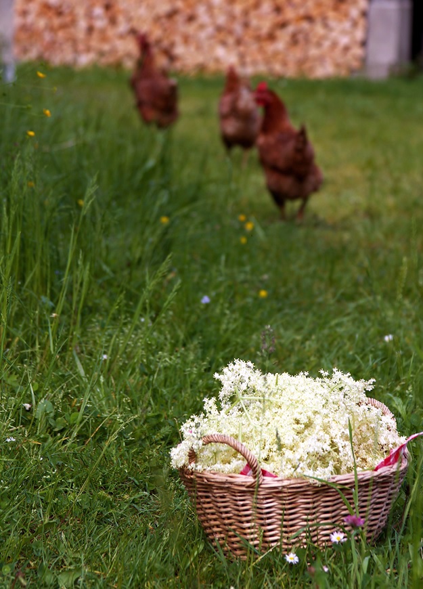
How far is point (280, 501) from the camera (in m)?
2.82
